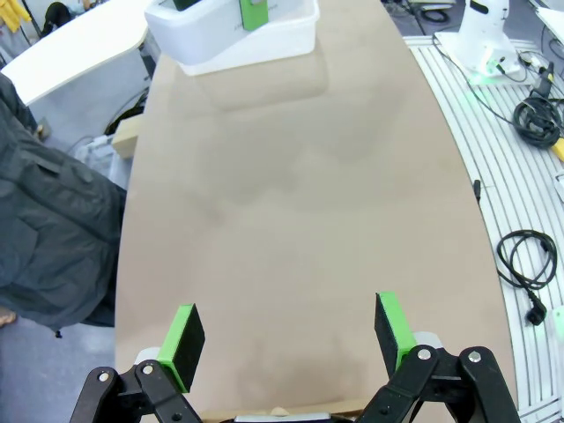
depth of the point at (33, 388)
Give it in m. ~1.278 m
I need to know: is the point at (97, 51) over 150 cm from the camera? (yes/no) no
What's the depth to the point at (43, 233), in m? ~0.474 m
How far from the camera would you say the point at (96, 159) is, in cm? ~183.4 cm
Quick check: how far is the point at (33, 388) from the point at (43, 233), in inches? ~65.3 in
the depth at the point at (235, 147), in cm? ~55.3 cm
